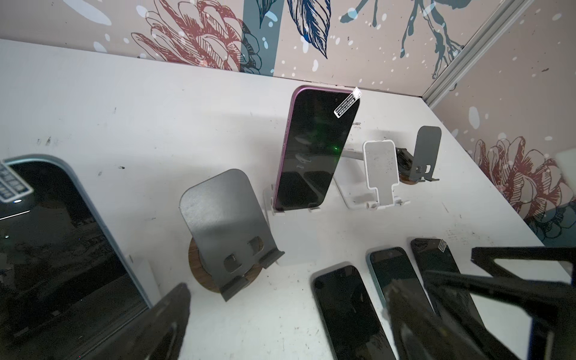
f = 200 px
Verify: the blue-rimmed dark phone seen at (62,243) has smaller depth from the camera than pixel (499,212).
A. No
B. Yes
Answer: B. Yes
What's the distance to pixel (163,165) from the camera position?
A. 7 in
B. 12 in
Answer: B. 12 in
What's the distance from my viewpoint to pixel (105,173)?
A. 11 in
B. 47 in
C. 22 in
D. 5 in
Answer: A. 11 in
Guess how far pixel (87,155) is from the lens.
A. 11 in
B. 18 in
Answer: A. 11 in
How far would I have to move to get from pixel (105,173) to the blue-rimmed dark phone seen at (62,243) in a straight line?
A. 8 in
B. 14 in
C. 26 in
D. 47 in
Answer: A. 8 in
